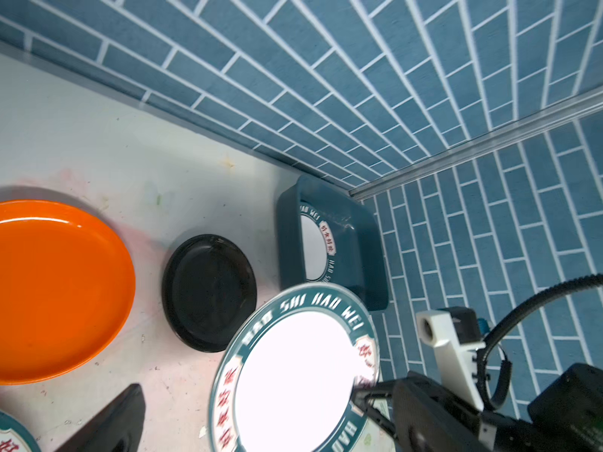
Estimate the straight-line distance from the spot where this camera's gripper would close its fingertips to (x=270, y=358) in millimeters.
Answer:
120

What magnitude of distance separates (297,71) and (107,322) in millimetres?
370

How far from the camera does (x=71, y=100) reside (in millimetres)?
268

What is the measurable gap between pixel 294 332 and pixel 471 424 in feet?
0.56

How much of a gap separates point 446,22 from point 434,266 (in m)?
0.52

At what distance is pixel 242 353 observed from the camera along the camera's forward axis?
0.585ft

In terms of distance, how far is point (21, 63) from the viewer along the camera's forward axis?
0.788ft

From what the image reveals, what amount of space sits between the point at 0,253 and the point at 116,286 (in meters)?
0.10

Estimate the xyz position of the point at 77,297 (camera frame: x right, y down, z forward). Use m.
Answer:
(-0.225, 0.067, 0.223)

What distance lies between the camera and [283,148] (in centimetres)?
54.1

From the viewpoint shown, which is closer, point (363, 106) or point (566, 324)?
point (363, 106)

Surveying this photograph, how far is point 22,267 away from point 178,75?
0.27 m

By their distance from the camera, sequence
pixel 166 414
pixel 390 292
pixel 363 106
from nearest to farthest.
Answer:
1. pixel 166 414
2. pixel 363 106
3. pixel 390 292

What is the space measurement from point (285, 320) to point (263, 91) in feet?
1.03

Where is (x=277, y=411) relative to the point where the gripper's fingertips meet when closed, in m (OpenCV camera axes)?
(-0.008, 0.092, 0.114)

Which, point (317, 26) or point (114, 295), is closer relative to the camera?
point (114, 295)

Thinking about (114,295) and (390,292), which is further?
(390,292)

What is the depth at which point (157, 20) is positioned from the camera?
0.26 metres

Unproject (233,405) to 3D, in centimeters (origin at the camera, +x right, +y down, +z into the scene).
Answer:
(-5.1, 12.4, 17.5)

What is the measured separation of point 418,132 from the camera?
1.906ft

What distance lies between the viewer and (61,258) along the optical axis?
0.723 feet

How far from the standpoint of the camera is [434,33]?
0.36 m

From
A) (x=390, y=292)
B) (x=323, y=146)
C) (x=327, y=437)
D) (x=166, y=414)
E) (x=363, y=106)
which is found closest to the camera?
(x=327, y=437)

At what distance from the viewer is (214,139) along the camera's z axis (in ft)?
1.38

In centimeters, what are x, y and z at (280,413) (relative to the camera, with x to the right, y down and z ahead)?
(-1.9, 15.0, 20.6)

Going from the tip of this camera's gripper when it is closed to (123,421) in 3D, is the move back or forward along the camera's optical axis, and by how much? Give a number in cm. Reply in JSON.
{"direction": "back", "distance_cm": 2.3}

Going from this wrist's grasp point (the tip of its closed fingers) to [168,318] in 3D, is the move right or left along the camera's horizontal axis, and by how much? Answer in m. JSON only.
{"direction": "left", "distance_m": 0.145}
